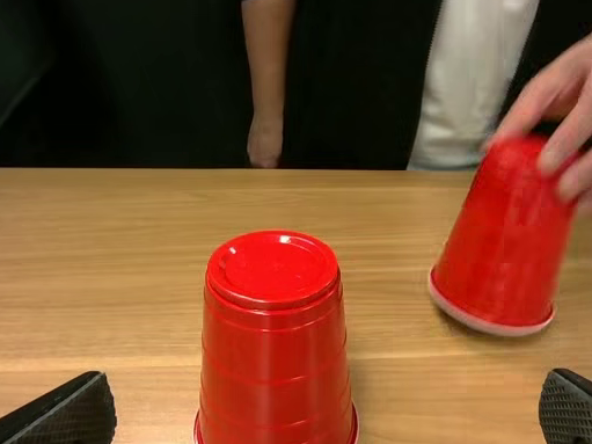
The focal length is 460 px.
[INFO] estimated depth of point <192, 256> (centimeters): 42.4
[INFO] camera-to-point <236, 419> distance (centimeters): 20.4
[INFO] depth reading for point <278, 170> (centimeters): 61.3
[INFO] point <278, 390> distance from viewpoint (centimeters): 19.7
